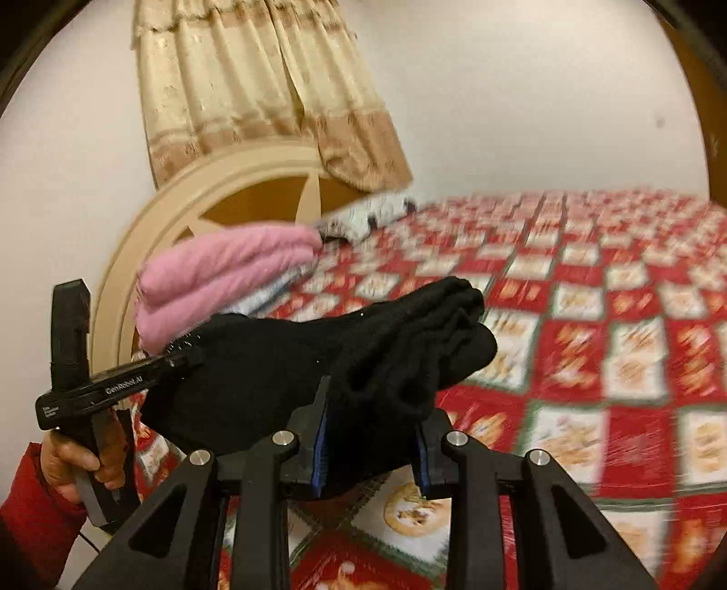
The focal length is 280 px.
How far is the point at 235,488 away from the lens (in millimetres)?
60

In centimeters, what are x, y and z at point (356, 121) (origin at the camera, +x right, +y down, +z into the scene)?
(-5.7, -106.9, 129.7)

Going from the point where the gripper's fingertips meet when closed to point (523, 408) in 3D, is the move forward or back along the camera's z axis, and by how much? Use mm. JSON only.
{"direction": "forward", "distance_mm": 94}

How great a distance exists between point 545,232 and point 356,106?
4.231 feet

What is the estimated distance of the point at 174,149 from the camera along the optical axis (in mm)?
717

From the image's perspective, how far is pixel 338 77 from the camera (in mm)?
1172

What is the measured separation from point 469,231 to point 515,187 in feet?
4.306

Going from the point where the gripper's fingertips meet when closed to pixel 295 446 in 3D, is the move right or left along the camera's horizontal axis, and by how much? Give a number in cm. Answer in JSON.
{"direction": "left", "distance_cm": 2.2}

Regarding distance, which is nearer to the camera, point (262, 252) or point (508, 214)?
point (262, 252)

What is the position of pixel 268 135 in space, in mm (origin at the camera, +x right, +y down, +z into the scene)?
(-440, -792, 1013)

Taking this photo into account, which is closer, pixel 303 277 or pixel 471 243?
pixel 471 243

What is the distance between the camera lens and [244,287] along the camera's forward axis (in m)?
0.631

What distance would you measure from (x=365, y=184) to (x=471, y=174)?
90.6 centimetres

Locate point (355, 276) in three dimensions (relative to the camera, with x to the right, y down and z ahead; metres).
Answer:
(-0.027, -0.084, 0.651)

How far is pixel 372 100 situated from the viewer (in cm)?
134.4

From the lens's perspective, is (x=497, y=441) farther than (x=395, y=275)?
No

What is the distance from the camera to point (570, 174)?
4.320 ft

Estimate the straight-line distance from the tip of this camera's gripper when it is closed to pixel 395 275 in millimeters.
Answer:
478

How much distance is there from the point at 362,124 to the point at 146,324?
143.7 centimetres

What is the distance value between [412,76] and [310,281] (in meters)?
1.951

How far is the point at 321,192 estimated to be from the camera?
121.5 centimetres

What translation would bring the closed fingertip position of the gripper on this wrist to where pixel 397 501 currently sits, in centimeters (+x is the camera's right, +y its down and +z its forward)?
(2.3, 11.2, 5.4)

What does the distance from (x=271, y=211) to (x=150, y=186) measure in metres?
0.527

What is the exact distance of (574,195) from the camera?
82.2cm

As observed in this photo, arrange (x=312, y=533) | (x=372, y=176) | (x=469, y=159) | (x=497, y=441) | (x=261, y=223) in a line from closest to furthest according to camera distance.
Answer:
(x=312, y=533)
(x=497, y=441)
(x=261, y=223)
(x=372, y=176)
(x=469, y=159)

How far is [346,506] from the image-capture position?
0.189 meters

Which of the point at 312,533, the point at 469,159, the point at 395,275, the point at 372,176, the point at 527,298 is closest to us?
the point at 312,533
